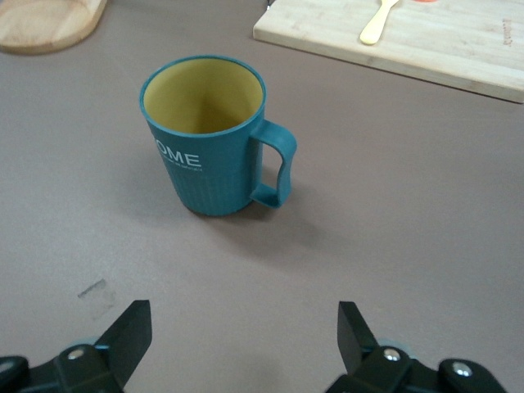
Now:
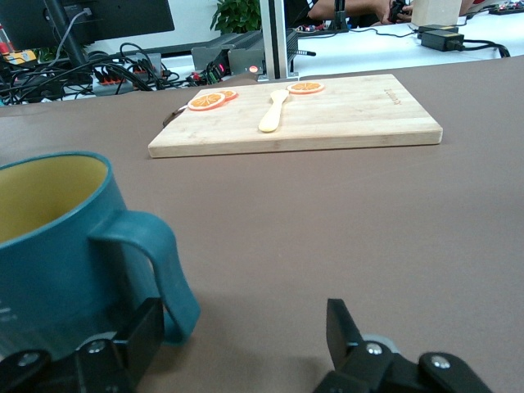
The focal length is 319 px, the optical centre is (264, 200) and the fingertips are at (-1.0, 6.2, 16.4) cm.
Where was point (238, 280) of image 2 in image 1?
[312, 175]
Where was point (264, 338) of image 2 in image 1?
[324, 220]
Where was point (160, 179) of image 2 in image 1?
[260, 66]
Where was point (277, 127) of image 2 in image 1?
[377, 41]
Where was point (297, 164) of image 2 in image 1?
[383, 86]
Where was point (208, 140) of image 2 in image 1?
[309, 37]
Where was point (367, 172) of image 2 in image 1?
[441, 114]
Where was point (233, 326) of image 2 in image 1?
[305, 205]
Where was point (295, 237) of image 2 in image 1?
[362, 155]
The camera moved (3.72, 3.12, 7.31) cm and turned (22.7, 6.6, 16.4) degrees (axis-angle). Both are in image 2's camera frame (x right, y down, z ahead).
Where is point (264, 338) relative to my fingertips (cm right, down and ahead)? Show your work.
In image 1: (324, 220)
Lens distortion: small
Corrected for the turn = (324, 220) rotated by (-22.7, -6.6, -16.4) degrees = (313, 339)
Shift in x = 313 - 264 = 49 px
Pixels from centre = 313 - 264 = 49 px
Depth = (focal length * move right - pixels from centre * move ahead) / shift = (319 * 3.72 - 49 * 7.31) / 49 = (1186.68 - 358.19) / 49 = 828.49 / 49 = 16.9 cm
Right of the camera = (x - centre x) * depth / focal length = (264 - 264) * 16.9 / 319 = 0.0 cm
Down from the camera = (y - centre y) * depth / focal length = (338 - 200) * 16.9 / 319 = 7.3 cm
Offset = (right, down, depth) - fingertips = (0.0, 7.3, 16.9) - (-1.0, 6.2, 16.4) = (1.0, 1.1, 0.5) cm
Is that point where the fingertips would close? maybe
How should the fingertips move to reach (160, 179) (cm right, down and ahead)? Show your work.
In image 1: (260, 66)
Lens distortion: small
Corrected for the turn = (260, 66) rotated by (-22.7, -6.6, -16.4) degrees = (207, 208)
Shift in x = 207 - 160 = 47 px
Pixels from centre = 207 - 264 = -57 px
Depth = (focal length * move right - pixels from centre * move ahead) / shift = (319 * 3.72 - (-57) * 7.31) / 47 = (1186.68 - (-416.67)) / 47 = 1603.35 / 47 = 34.1 cm
Right of the camera = (x - centre x) * depth / focal length = (160 - 264) * 34.1 / 319 = -11.1 cm
Down from the camera = (y - centre y) * depth / focal length = (179 - 200) * 34.1 / 319 = -2.2 cm
Offset = (right, down, depth) - fingertips = (-11.1, -2.2, 34.1) - (-1.0, 6.2, 16.4) = (-10.1, -8.4, 17.7) cm
Is that point where the fingertips would close? no
